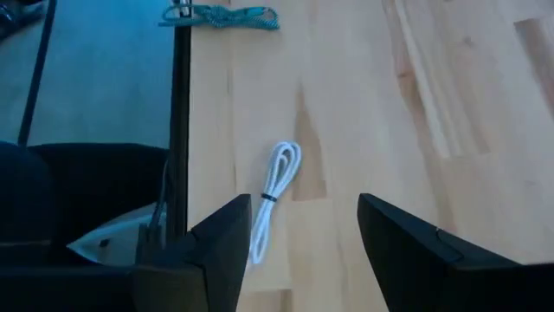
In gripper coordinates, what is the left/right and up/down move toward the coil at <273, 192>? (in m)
Left 0.019 metres, then down 0.059 metres
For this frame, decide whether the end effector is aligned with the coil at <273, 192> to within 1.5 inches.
No
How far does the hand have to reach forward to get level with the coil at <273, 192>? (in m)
About 0.120 metres
